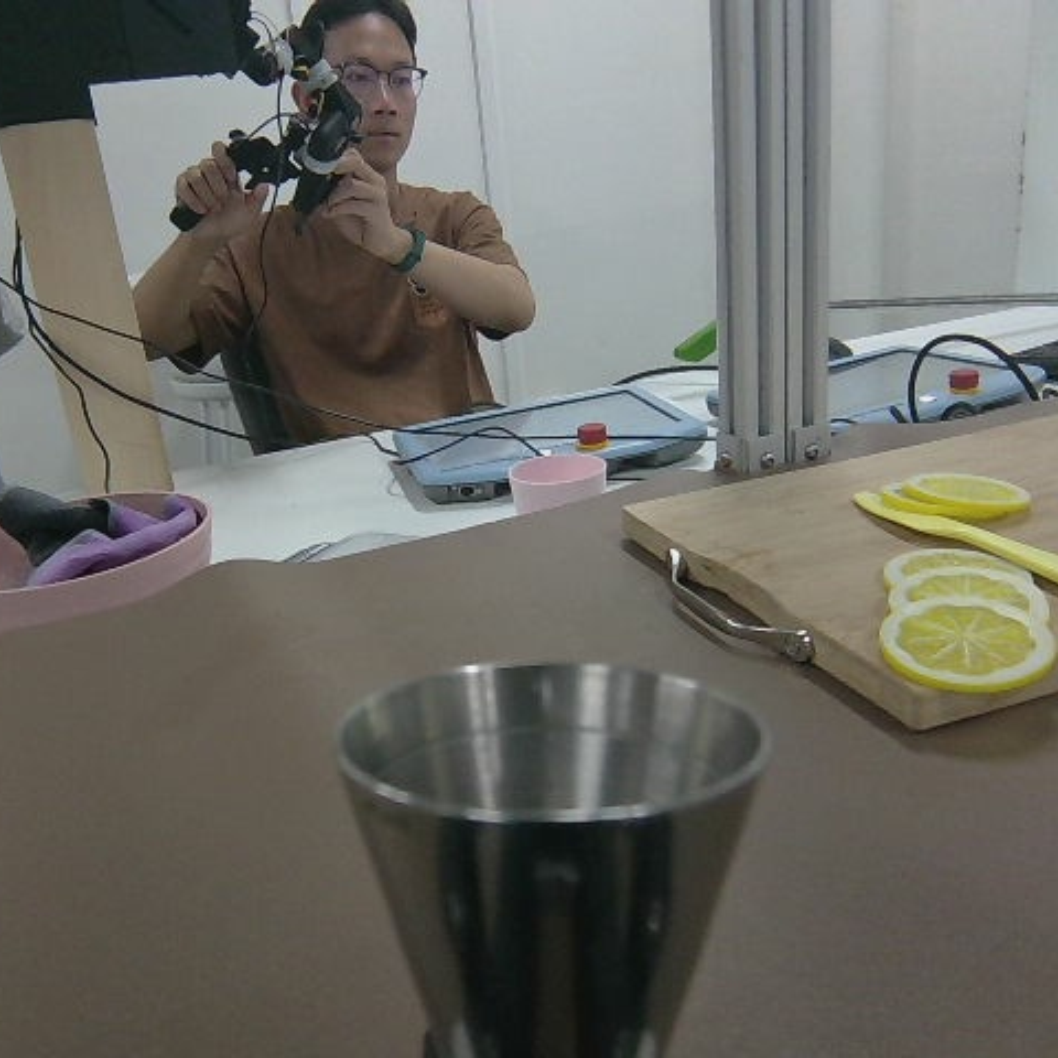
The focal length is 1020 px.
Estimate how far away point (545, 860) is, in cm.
14.4
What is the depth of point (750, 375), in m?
0.620
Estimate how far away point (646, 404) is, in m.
1.140
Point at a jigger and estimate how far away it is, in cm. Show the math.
Position in the image: (580, 935)
Opposite edges: (373, 860), (728, 860)
Size in the image = 728 − 373 = 355 px
Physical size ≈ 5.7 cm
Depth = focal length × physical size ÷ size in the image = 1020 × 5.7 ÷ 355 = 16.4 cm
